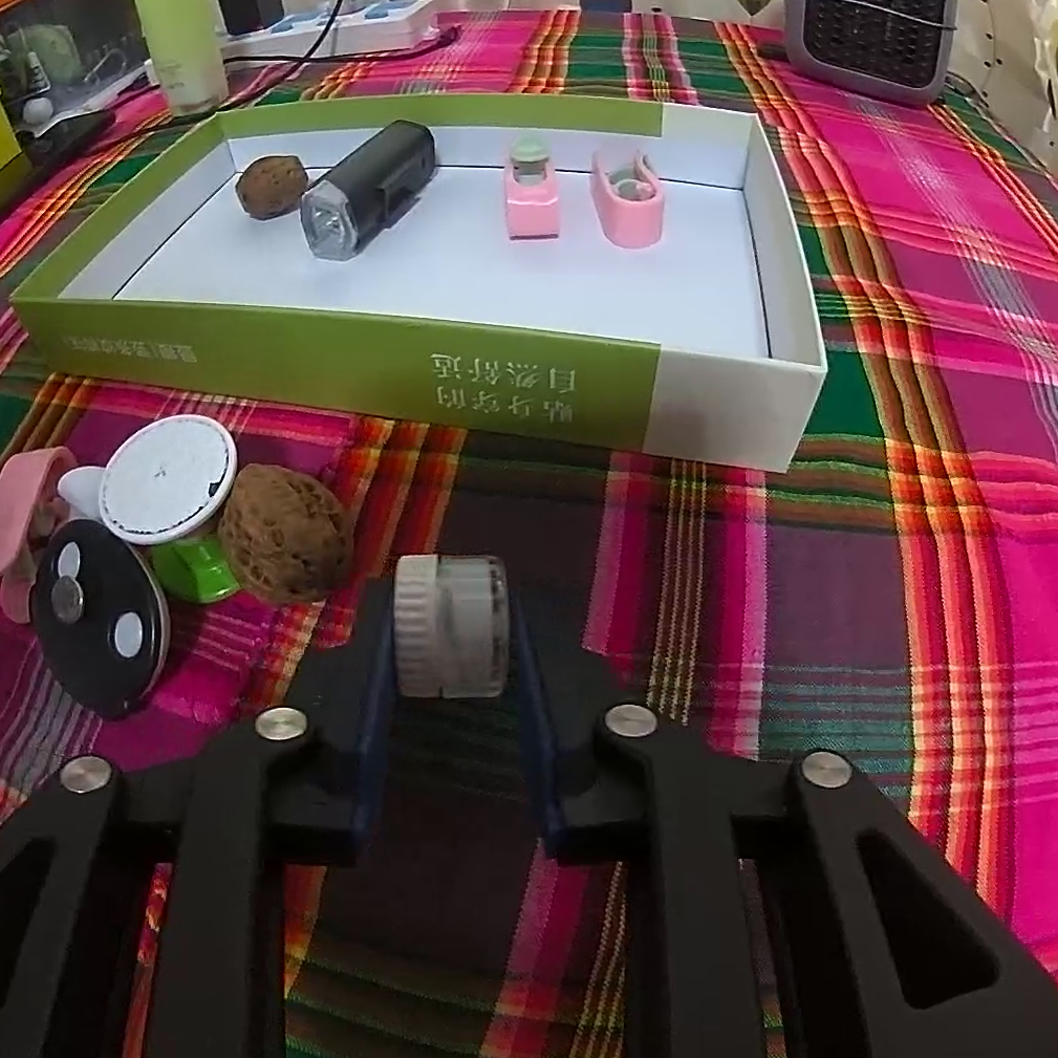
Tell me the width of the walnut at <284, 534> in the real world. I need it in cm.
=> Probably around 2.8 cm.
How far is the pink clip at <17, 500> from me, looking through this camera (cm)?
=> 14.3 cm from the camera.
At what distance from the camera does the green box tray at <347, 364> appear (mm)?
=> The green box tray at <347, 364> sits about 158 mm away.
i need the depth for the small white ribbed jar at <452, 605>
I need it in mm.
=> Looks like 110 mm.
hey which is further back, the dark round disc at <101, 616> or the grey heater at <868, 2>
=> the grey heater
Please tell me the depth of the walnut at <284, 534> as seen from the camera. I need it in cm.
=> Roughly 12.1 cm from the viewpoint.
